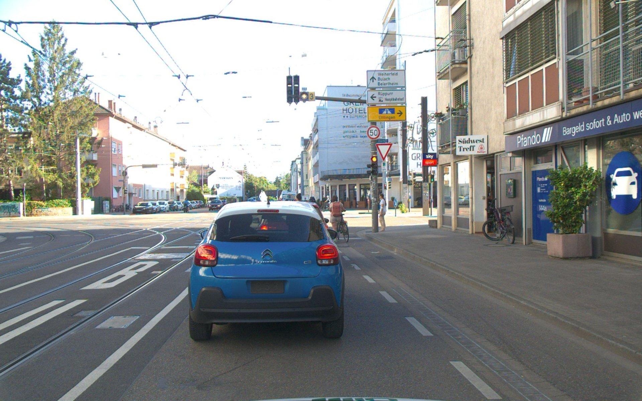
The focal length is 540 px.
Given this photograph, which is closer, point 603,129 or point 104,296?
point 104,296

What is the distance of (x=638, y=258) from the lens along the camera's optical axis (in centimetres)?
1039

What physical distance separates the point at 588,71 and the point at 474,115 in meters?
8.05

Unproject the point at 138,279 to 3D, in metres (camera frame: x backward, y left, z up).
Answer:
(-10.41, 3.62, -1.51)

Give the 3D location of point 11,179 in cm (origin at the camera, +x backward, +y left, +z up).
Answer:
(-5563, 3245, 169)

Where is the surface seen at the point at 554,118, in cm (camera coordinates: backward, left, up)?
(-1213, -512, 168)

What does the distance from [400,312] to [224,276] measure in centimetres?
297

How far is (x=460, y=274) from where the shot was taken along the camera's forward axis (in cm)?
1025

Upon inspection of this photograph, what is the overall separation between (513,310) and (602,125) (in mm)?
5094

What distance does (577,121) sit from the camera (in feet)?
37.5

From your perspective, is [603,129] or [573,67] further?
[573,67]

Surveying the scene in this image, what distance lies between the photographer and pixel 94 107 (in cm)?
6126

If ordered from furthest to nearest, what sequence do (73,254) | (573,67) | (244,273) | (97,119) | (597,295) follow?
(97,119)
(73,254)
(573,67)
(597,295)
(244,273)

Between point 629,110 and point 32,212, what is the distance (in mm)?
59401

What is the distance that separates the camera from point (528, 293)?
312 inches

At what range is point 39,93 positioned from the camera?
56.3 metres

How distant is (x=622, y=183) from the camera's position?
35.7 ft

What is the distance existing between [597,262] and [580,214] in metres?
1.29

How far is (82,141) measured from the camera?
6255 cm

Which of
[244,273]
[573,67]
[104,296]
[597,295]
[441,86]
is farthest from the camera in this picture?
[441,86]

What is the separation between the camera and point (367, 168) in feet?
244

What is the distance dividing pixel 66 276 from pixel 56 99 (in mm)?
51536

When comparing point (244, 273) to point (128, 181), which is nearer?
point (244, 273)
